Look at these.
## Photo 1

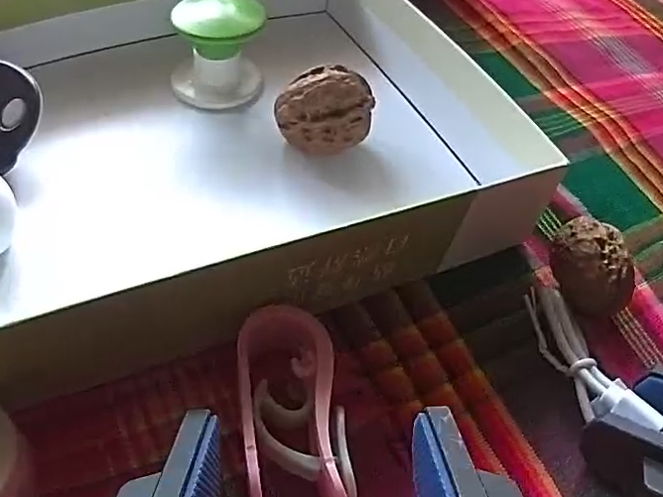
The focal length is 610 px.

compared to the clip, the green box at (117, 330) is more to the left in this shot.
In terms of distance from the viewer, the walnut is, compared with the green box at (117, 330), farther.
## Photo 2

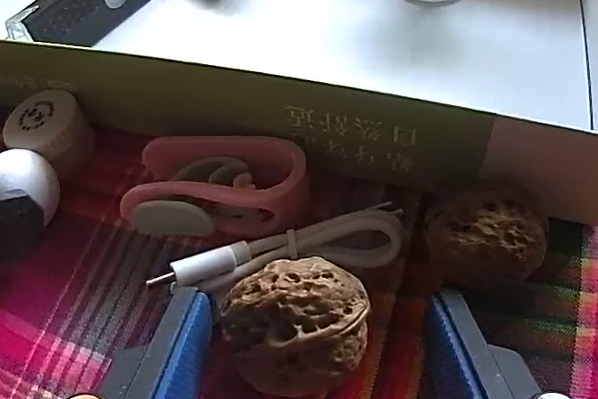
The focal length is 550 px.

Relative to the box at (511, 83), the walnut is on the left in the image.
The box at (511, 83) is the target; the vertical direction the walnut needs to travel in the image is up.
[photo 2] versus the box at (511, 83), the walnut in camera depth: closer
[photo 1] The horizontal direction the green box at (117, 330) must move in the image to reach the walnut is right.
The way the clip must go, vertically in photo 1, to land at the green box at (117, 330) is up.
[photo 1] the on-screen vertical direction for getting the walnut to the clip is down
